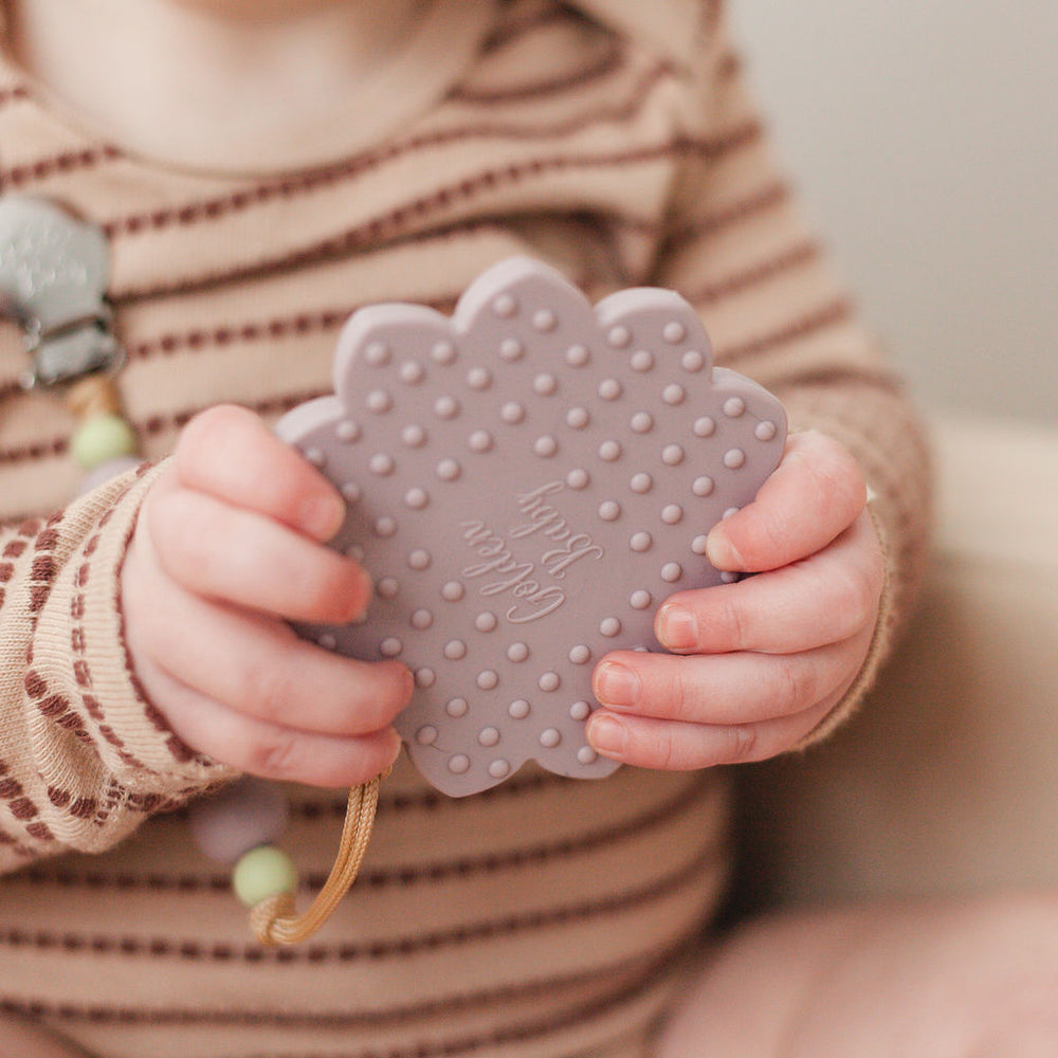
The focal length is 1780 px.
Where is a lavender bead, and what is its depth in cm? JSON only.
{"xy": [239, 819], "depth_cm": 28.0}
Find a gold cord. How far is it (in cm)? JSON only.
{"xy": [336, 886], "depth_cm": 25.1}
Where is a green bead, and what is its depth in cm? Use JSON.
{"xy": [263, 875], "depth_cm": 27.3}
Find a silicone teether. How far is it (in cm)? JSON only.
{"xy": [527, 499], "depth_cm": 23.8}
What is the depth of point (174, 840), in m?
0.31
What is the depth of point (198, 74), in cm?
31.8
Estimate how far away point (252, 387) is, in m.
0.31
